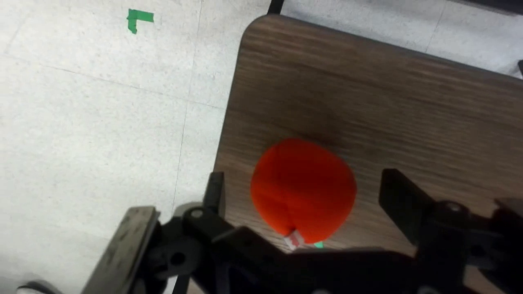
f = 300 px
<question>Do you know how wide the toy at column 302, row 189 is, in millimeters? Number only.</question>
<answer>51</answer>
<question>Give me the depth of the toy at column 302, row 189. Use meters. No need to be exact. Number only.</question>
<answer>0.14</answer>
